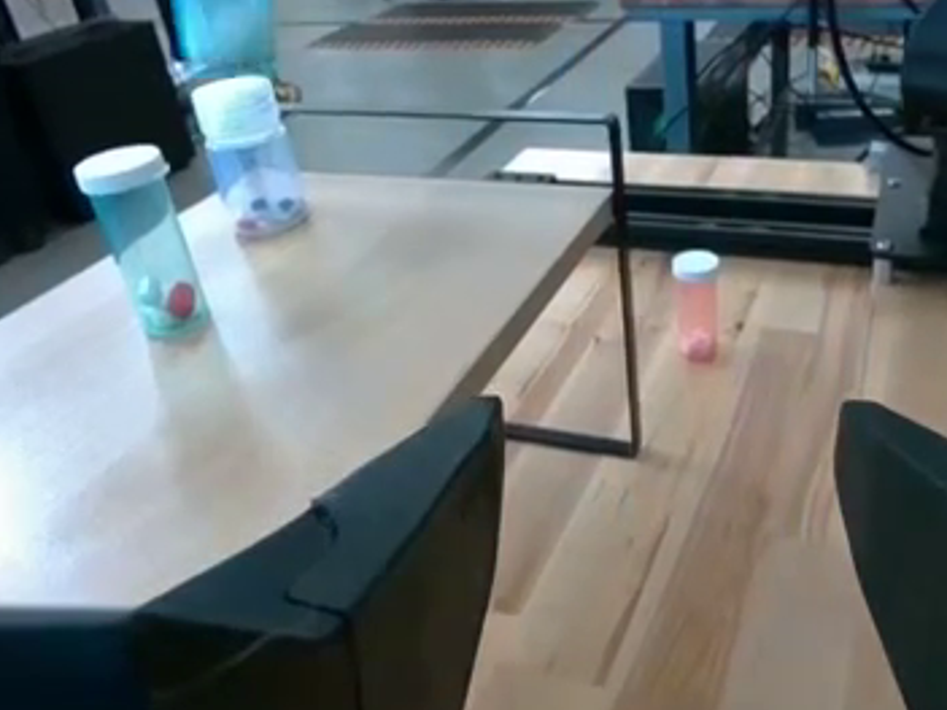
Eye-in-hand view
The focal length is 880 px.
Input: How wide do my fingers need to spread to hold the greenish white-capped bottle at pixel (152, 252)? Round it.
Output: 1 inch
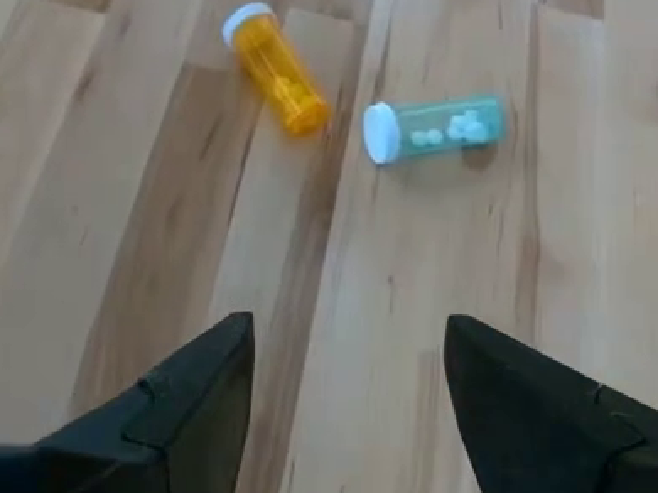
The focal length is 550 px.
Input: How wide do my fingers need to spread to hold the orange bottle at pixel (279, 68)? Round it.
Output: 1 inch
